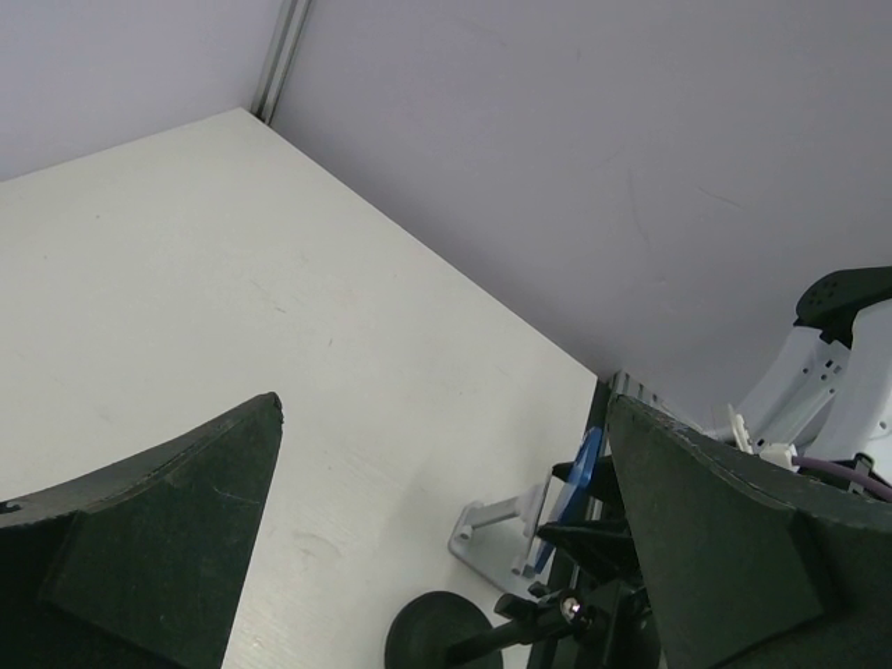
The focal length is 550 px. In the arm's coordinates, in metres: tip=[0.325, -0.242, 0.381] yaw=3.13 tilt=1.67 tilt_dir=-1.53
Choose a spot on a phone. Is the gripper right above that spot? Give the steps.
Phone: at (587, 466)
Where the gripper would land: below the image
Offset right in the image ≈ 0.230 m
Offset up in the image ≈ 0.154 m
Image right, in the arm's axes = (cos(yaw), sin(yaw)) = (cos(3.13), sin(3.13)) = (-1.000, 0.012)
Image up, in the arm's axes = (-sin(yaw), cos(yaw)) = (-0.012, -1.000)
Move = offset right * image right + offset up * image up = 0.230 * (-1.000, 0.012) + 0.154 * (-0.012, -1.000) = (-0.232, -0.151) m
New position = tip + move = (0.325, -0.242) + (-0.232, -0.151) = (0.093, -0.393) m
Length of the move = sqrt((-0.232)^2 + (-0.151)^2) = 0.277 m
Lined up (within 0.02 m)? 0.277 >= 0.02, so no
